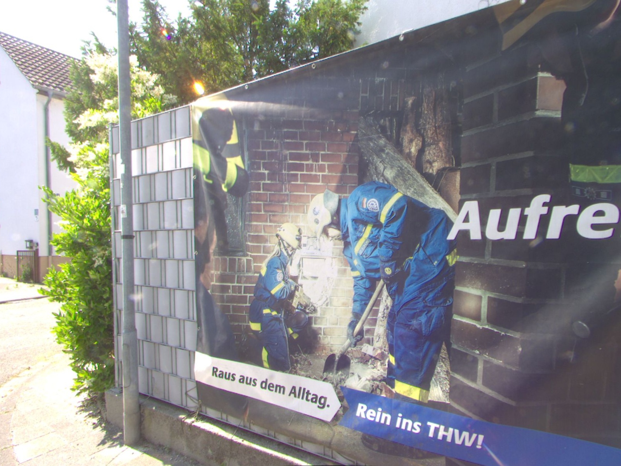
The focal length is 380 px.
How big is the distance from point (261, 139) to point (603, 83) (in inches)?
63.6

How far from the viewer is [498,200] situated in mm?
1437

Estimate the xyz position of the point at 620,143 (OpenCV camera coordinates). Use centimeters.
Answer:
(105, -29, 125)

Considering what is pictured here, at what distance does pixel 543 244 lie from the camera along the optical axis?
1.45m

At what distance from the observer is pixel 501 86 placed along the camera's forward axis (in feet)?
4.92

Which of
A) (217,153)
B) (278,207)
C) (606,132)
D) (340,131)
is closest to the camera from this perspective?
(606,132)

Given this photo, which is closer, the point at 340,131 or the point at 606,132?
the point at 606,132

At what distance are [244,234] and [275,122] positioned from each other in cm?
66

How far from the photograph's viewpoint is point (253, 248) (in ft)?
7.50

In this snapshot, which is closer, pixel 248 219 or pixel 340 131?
pixel 340 131

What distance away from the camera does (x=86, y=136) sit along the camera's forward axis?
16.6ft

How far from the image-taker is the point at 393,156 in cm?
168

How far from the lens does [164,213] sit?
2.80 m

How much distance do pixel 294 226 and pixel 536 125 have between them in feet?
4.12

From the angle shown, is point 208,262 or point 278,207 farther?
point 208,262

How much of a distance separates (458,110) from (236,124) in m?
1.38

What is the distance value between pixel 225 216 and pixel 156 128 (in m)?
0.92

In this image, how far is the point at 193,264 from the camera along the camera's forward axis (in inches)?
103

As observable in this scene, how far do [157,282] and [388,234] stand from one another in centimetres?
183

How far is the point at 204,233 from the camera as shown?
255 cm

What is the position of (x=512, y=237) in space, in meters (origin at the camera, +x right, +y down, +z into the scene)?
(0.81, 0.02, 1.49)

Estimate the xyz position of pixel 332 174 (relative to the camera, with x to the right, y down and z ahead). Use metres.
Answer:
(0.11, -0.29, 1.99)

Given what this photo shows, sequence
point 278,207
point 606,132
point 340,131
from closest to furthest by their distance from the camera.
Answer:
point 606,132
point 340,131
point 278,207
